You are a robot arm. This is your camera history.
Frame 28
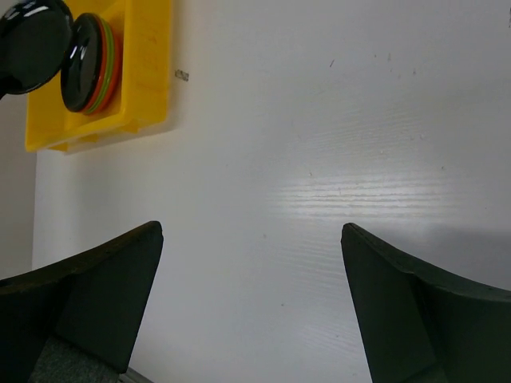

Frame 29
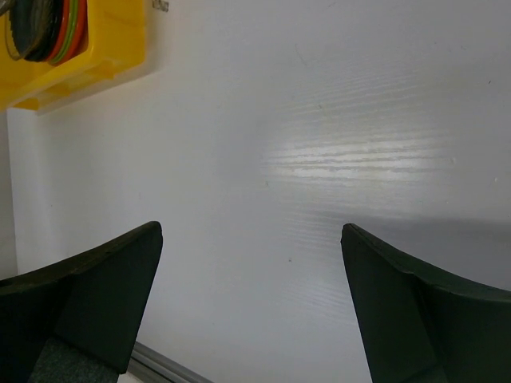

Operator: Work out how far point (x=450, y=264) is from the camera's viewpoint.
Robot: 176 mm or so.
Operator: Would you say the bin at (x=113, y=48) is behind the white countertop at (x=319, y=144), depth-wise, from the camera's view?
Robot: Yes
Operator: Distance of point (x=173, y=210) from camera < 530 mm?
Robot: Yes
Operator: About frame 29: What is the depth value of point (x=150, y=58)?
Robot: It's about 337 mm away.
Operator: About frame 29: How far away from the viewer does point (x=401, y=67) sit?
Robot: 186 mm.
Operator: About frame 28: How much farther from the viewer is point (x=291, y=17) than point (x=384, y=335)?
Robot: 187 mm, approximately.
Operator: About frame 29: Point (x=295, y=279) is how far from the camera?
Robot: About 238 mm from the camera.
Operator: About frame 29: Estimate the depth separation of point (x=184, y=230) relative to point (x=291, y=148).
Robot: About 81 mm further away.
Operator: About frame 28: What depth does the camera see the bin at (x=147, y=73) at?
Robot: Maybe 370 mm.
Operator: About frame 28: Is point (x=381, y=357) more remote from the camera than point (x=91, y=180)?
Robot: No
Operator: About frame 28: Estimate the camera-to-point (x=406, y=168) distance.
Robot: Roughly 215 mm.
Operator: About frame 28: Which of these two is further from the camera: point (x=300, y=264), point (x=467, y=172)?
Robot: My answer is point (x=300, y=264).
